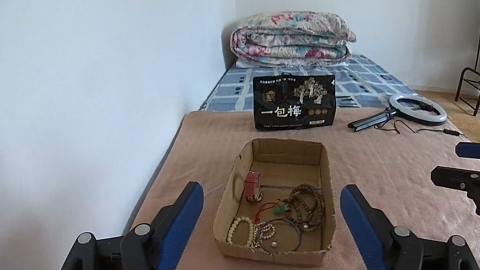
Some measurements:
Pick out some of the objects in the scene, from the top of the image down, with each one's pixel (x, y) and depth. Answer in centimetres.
1. folded floral quilt: [292, 38], 116.8 cm
2. white ring light: [395, 100], 73.4 cm
3. black snack bag: [283, 101], 59.0 cm
4. cardboard box: [282, 165], 48.4 cm
5. brown bead bracelet: [315, 214], 35.8 cm

